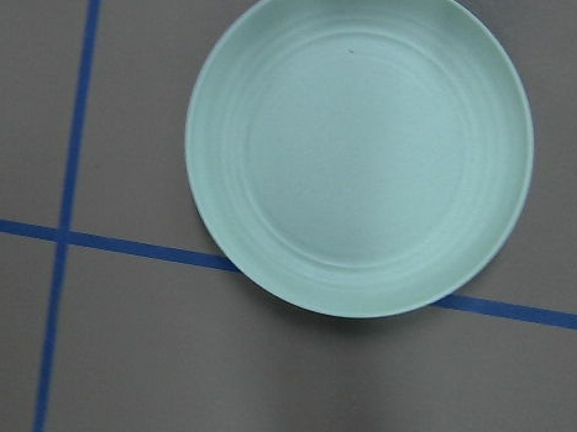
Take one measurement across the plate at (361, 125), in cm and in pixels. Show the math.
Real size ~ 23.7 cm
Opposite edges: (185, 144), (531, 144)
Apparent size = 531 - 185 = 346 px
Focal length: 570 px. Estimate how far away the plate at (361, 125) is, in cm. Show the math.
Distance from the camera = focal length * real size / apparent size = 570 * 23.7 / 346 = 39.0 cm
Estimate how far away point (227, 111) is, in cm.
40.9
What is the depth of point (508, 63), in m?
0.387
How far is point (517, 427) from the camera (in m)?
0.394
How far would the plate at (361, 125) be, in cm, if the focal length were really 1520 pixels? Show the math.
Distance from the camera = focal length * real size / apparent size = 1520 * 23.7 / 346 = 104.1 cm
